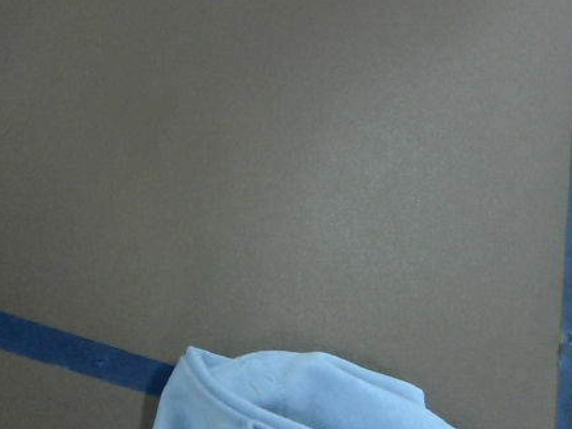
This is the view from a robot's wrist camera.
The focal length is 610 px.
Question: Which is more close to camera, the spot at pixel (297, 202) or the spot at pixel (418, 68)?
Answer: the spot at pixel (297, 202)

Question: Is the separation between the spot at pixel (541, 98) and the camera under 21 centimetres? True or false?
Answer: false

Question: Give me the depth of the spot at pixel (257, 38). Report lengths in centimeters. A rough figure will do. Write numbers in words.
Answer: twenty-three centimetres

